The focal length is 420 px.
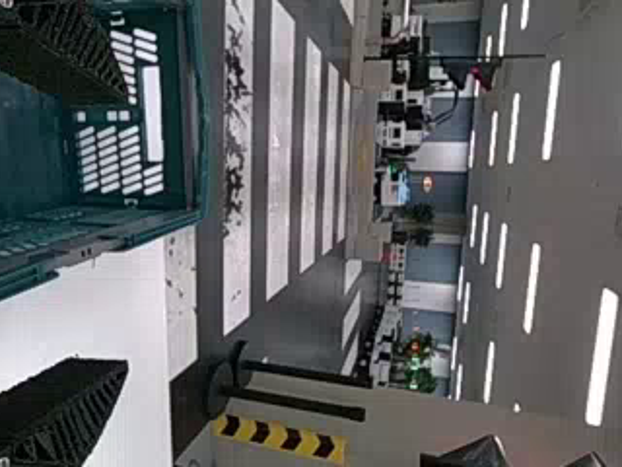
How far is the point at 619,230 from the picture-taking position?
3564 millimetres

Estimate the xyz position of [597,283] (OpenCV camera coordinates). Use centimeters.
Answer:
(258.4, 44.9, 392.7)

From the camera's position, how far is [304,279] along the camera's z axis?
4322 millimetres

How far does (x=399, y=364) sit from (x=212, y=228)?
359.41 inches

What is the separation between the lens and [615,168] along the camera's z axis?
147.98 inches

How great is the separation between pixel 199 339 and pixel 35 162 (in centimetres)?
203.1

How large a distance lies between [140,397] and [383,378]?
361.14 inches

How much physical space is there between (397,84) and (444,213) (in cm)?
610.2

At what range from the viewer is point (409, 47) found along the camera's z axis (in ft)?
26.451

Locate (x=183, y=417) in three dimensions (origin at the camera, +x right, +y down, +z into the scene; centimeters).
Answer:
(-66.7, 96.2, 216.6)

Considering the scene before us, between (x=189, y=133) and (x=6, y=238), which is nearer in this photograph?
(x=6, y=238)

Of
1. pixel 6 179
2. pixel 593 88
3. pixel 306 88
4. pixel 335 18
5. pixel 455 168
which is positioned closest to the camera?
pixel 6 179

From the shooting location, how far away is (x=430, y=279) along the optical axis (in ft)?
45.394

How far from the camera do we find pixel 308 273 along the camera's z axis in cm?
448.0

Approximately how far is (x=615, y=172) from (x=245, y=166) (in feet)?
10.556

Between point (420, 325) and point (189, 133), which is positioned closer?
point (189, 133)

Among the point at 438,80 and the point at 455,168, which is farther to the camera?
the point at 455,168

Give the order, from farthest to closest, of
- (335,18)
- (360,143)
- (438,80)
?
(438,80), (360,143), (335,18)

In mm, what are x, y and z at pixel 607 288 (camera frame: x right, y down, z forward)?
(2513, 472, 3698)

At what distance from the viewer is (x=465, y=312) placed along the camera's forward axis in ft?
38.650

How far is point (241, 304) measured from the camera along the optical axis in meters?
2.826

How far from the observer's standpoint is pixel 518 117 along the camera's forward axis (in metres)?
7.656

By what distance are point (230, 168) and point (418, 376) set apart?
9401 millimetres
